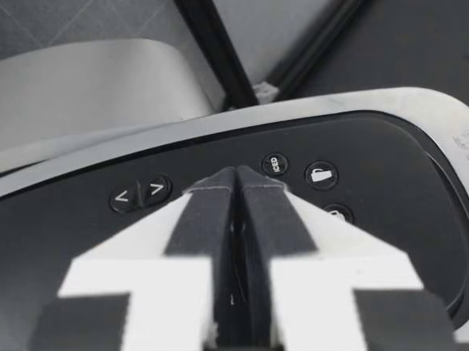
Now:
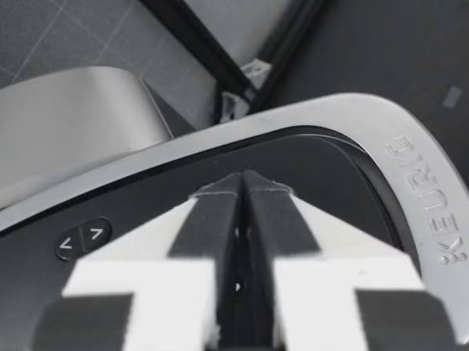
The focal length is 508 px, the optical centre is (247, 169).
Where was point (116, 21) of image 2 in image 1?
[147, 16]
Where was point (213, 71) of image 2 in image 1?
[225, 84]
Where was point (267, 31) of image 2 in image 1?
[279, 53]
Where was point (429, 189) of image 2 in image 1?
out of view
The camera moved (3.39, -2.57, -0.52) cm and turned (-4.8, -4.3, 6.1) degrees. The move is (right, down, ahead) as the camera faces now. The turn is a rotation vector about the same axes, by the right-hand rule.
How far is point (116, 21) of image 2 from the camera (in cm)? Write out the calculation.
Same point in image 1: (147, 16)
Lens distortion: small
Without the rotation = (147, 16) rotated by (4.8, 4.3, -6.1) degrees = (166, -19)
Shift in x = 166 - 116 = 50 px
Pixels from centre = 166 - 247 = -81 px
Depth = (focal length × move right - pixels from centre × move ahead) / shift = (508 × 3.39 - (-81) × (-0.52)) / 50 = (1722.12 - 42.12) / 50 = 1680 / 50 = 33.6 cm
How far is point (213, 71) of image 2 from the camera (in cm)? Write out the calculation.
Same point in image 1: (225, 84)
Lens distortion: small
Without the rotation = (225, 84) rotated by (4.8, 4.3, -6.1) degrees = (252, 41)
Shift in x = 252 - 213 = 39 px
Pixels from centre = 252 - 247 = 5 px
Depth = (focal length × move right - pixels from centre × move ahead) / shift = (508 × 3.39 - 5 × (-0.52)) / 39 = (1722.12 - (-2.6)) / 39 = 1724.72 / 39 = 44.2 cm
